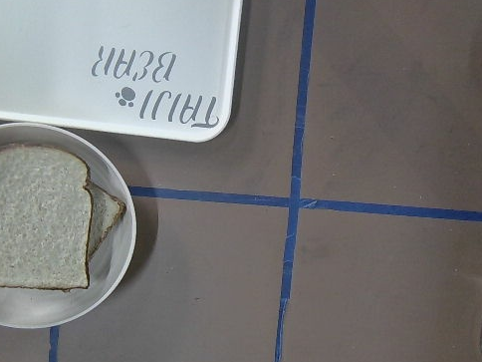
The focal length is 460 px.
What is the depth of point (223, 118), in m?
0.463
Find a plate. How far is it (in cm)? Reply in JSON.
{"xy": [115, 265], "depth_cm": 47.8}
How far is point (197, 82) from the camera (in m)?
0.466
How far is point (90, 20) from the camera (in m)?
0.464
